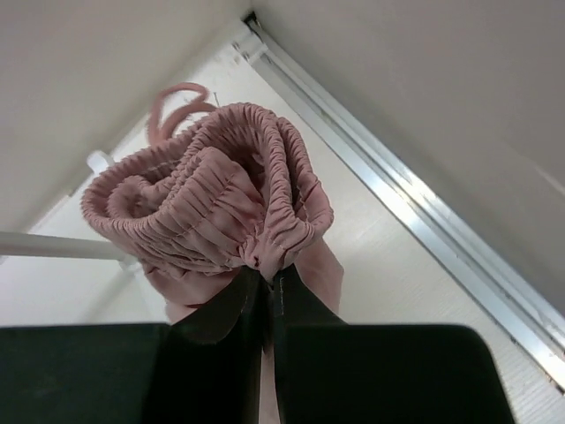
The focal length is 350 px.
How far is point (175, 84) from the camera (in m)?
0.57
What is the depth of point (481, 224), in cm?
38.4
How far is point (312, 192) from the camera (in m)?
0.13
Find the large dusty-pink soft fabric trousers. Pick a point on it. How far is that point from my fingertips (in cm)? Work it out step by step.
Where the fingertips would meet: at (271, 259), depth ~ 14.9 cm
Large dusty-pink soft fabric trousers: at (221, 199), depth ~ 12.5 cm
Ahead = object depth - fingertip depth = 12.5 - 14.9 = -2.4 cm
Right of the fingertips ~ -1.7 cm
Down from the fingertips ~ -2.5 cm
Total distance = sqrt(ahead**2 + right**2 + down**2) = sqrt((-2.4)**2 + (-1.7)**2 + (-2.5)**2) = 3.9 cm
